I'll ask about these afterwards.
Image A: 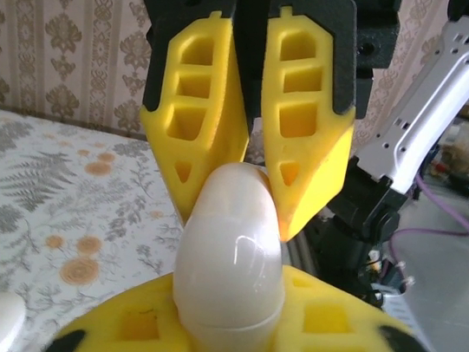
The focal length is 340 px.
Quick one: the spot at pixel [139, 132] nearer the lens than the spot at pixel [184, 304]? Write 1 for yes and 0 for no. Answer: 0
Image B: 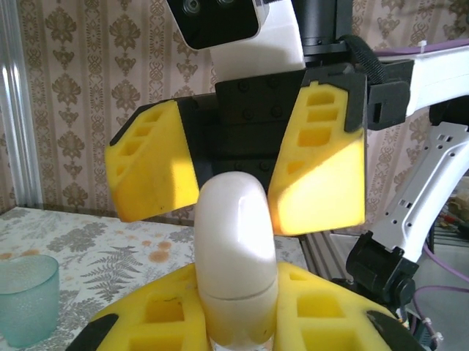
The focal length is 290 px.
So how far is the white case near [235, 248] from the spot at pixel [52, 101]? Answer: Roughly 77.6 centimeters.
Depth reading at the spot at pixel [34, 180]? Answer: Roughly 73.2 centimeters.
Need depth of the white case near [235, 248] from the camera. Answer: Roughly 6.5 centimeters.
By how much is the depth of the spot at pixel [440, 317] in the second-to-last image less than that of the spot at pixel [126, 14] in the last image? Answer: 15.8 centimeters.
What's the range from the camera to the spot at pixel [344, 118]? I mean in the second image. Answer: Roughly 9.5 centimeters.
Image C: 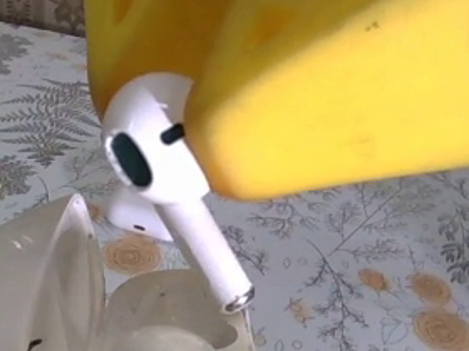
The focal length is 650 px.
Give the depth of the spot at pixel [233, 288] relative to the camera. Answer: Roughly 8.4 centimeters.
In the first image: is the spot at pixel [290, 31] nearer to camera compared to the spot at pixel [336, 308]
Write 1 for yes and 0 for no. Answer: 0
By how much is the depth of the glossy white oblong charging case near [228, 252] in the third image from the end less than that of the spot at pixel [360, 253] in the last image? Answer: 40.5 centimeters.
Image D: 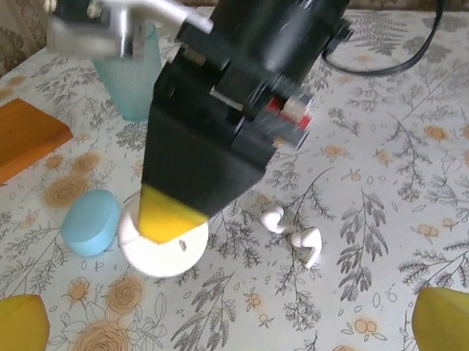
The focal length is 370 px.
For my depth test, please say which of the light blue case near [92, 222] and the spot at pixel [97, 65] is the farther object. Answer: The spot at pixel [97, 65].
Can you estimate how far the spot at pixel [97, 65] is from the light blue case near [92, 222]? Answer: Roughly 17.7 centimeters.
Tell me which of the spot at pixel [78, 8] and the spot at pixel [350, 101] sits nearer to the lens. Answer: The spot at pixel [78, 8].
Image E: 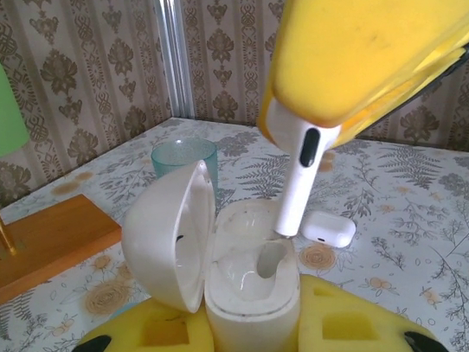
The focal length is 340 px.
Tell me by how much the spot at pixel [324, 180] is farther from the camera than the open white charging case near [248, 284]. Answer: Roughly 44.1 centimeters.
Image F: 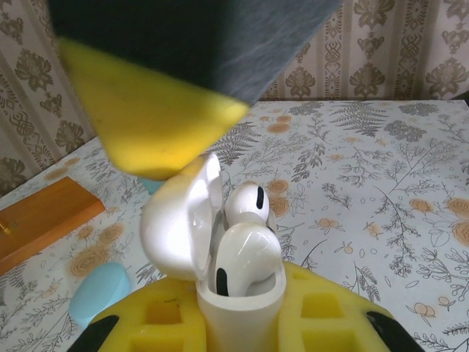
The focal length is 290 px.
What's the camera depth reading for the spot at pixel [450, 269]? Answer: Roughly 24.5 centimeters.
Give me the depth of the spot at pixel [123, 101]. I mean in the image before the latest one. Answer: Roughly 70.1 centimeters.
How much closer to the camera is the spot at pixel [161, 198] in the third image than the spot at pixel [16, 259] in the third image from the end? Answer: 23.6 centimeters.
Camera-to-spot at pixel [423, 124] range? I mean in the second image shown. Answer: Roughly 66.5 centimeters.
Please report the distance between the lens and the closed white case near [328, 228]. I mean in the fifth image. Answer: Roughly 37.6 centimeters.
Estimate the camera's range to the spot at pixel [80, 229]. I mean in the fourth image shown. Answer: Roughly 29.5 centimeters.
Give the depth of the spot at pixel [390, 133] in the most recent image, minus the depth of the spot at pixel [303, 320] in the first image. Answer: 38.2 centimeters.
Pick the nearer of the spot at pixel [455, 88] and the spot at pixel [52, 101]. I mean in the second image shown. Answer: The spot at pixel [455, 88].
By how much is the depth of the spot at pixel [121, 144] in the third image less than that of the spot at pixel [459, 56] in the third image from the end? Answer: 40.5 centimeters.
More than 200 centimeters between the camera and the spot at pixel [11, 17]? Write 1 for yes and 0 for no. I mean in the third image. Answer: 0
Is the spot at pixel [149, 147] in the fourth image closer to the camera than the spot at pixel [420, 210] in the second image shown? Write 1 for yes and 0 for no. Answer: 1
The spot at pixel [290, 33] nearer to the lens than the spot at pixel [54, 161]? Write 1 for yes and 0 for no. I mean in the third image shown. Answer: 1
